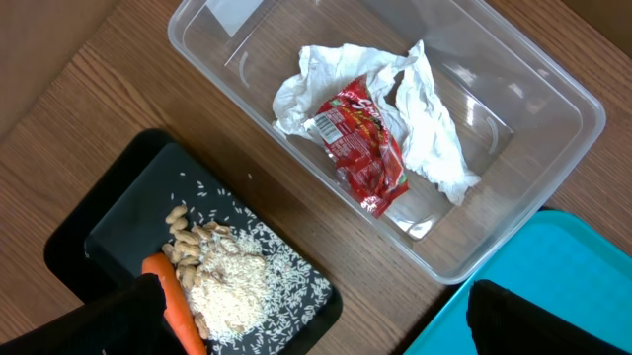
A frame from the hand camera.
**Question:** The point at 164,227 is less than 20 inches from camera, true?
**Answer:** yes

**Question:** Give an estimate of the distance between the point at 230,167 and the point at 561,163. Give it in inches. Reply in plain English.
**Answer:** Going straight from the point at 230,167 to the point at 561,163 covers 12.0 inches.

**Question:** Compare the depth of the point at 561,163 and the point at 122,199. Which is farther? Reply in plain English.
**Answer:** Comparing the point at 122,199 and the point at 561,163, the more distant object is the point at 122,199.

